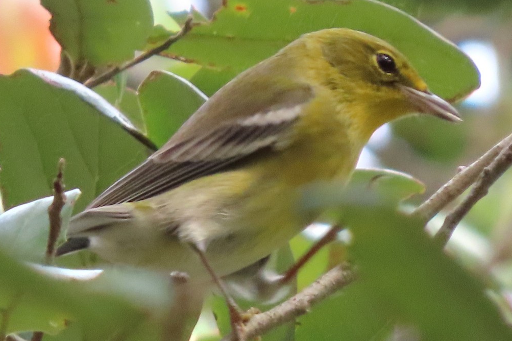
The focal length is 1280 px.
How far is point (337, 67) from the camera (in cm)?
37.7
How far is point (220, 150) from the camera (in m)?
0.339
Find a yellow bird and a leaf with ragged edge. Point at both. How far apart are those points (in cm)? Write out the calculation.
Yellow bird: at (253, 157), depth: about 33.5 cm
Leaf with ragged edge: at (301, 16), depth: about 30.9 cm
Gap in the image plane: about 3.6 cm
Depth gap = 33.5 - 30.9 = 2.6 cm
Total distance = sqrt(gap in the image plane^2 + depth gap^2) = sqrt(3.6^2 + 2.6^2) = 4.4 cm
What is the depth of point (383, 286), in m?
0.164
